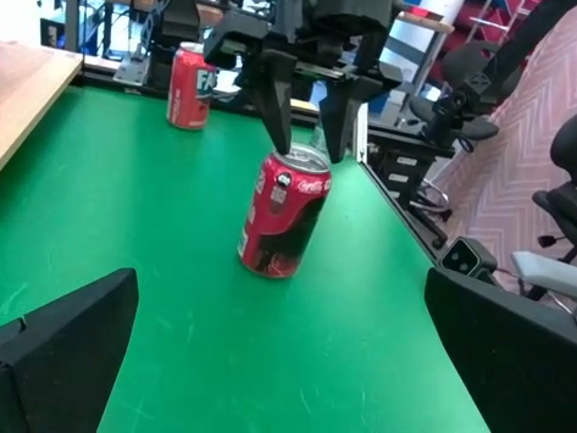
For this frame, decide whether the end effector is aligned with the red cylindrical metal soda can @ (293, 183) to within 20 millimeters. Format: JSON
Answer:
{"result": false}
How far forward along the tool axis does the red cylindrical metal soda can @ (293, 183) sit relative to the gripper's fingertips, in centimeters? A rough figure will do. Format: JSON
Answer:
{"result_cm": 23}
